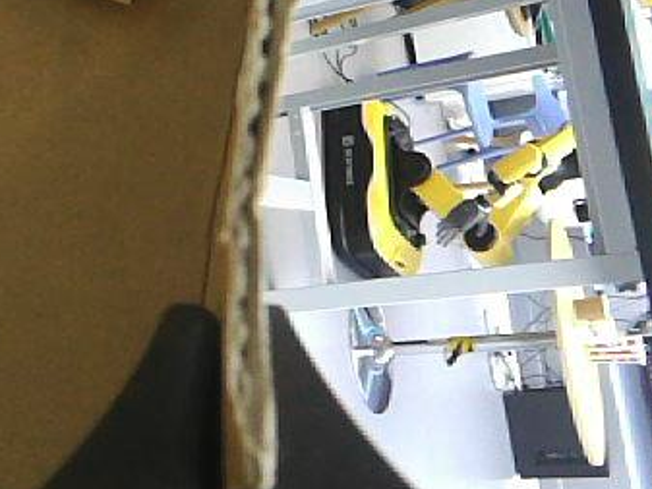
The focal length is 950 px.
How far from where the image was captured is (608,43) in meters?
1.92

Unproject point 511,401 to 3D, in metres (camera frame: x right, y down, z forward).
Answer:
(0.916, 0.769, 5.111)

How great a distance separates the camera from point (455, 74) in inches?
109.44

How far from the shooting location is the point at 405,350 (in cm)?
416.3

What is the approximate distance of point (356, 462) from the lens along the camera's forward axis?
87 millimetres

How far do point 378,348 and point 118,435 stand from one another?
12.724 feet

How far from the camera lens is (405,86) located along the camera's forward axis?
285.6 cm

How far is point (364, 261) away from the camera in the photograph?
3.80 meters

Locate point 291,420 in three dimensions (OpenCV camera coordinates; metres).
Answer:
(-0.003, 0.016, 0.093)

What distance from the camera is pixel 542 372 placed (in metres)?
5.06

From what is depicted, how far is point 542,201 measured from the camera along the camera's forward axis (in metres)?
4.35

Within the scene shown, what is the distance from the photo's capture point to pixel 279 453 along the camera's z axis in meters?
0.09

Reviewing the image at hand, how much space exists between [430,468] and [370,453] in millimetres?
4231

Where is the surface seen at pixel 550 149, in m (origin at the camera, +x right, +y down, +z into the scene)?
(0.975, -0.422, 4.320)
